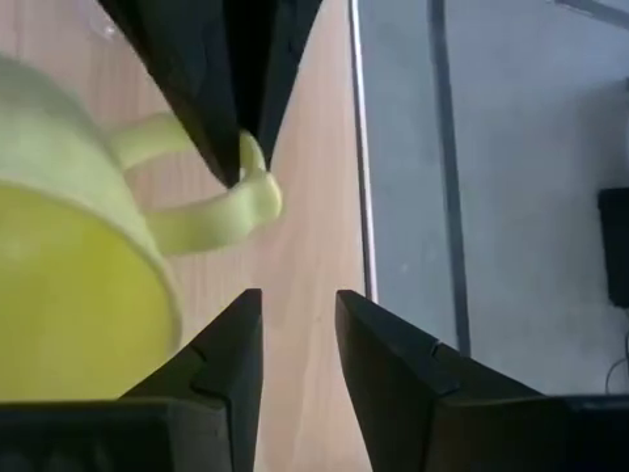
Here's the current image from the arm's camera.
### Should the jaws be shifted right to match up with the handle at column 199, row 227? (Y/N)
N.

